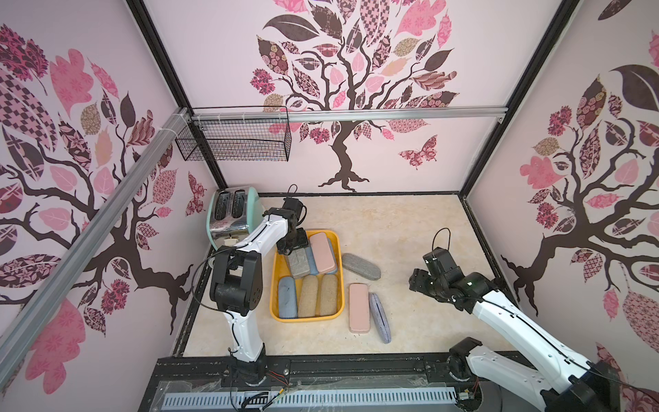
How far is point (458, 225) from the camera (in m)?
1.121
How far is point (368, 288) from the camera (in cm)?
90.9
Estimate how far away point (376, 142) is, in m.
1.075
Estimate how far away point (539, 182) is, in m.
0.829
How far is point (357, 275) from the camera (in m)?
0.946
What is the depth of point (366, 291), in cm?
89.1
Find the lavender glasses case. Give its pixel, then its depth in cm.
(378, 312), 81.2 cm
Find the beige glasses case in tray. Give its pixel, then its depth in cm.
(327, 295), 86.8 cm
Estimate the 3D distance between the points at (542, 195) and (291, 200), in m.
0.820
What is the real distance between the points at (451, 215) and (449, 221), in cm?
4.3
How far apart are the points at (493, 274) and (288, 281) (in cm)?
78.4
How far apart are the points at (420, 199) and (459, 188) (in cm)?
22.5
